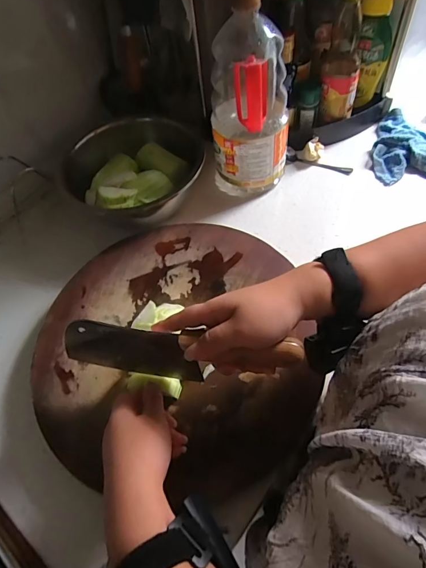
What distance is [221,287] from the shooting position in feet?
1.547

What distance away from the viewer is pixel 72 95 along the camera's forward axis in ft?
2.423

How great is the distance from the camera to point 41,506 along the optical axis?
418 millimetres

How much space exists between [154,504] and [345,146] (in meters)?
0.630

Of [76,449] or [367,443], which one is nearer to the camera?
[367,443]

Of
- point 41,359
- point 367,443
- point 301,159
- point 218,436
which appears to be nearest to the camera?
point 367,443

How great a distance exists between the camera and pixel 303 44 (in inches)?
23.21

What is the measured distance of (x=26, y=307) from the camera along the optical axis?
53.7 cm

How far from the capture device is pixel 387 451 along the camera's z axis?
0.190 metres

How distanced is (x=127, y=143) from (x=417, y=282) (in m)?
0.528

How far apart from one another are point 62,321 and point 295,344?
306mm

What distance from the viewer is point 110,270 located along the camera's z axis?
0.506m

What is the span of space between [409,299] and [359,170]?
434 mm

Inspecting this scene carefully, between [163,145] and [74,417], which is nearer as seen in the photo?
[74,417]

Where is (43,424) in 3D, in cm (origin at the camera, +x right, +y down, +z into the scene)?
(-18.0, 14.8, 41.1)

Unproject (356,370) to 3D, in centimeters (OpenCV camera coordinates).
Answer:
(11.4, 6.7, 29.1)

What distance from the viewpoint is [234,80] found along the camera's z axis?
455 mm

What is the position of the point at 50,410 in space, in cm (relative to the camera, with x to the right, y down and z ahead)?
(-17.6, 13.5, 41.7)

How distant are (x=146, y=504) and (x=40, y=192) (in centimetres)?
50.4

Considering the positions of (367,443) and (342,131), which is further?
(342,131)

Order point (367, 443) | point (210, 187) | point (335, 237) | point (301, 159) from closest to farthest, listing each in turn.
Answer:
point (367, 443) < point (335, 237) < point (301, 159) < point (210, 187)

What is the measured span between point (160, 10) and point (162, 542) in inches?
24.13

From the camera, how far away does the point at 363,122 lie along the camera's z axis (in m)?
0.653
